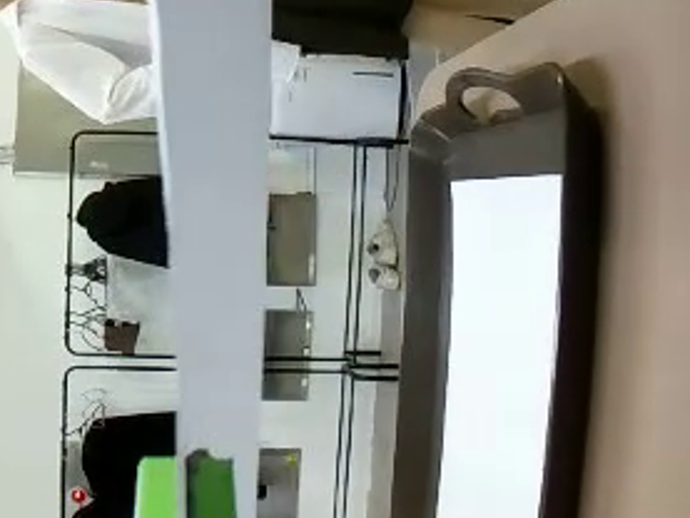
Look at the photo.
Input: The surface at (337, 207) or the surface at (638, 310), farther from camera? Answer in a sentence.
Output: Between the surface at (638, 310) and the surface at (337, 207), the one that lies farther from the camera is the surface at (337, 207).
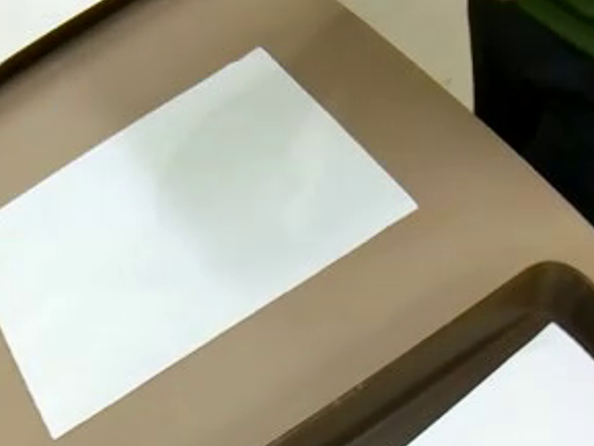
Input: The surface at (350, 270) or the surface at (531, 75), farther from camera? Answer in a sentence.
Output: Between the surface at (531, 75) and the surface at (350, 270), the one that lies farther from the camera is the surface at (531, 75).
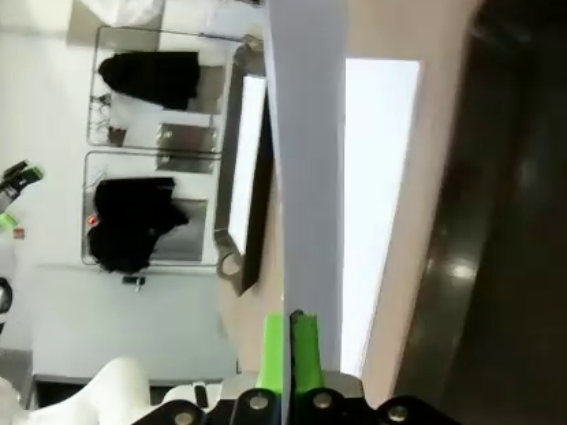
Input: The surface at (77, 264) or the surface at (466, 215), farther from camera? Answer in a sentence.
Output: Between the surface at (466, 215) and the surface at (77, 264), the one that lies farther from the camera is the surface at (77, 264).
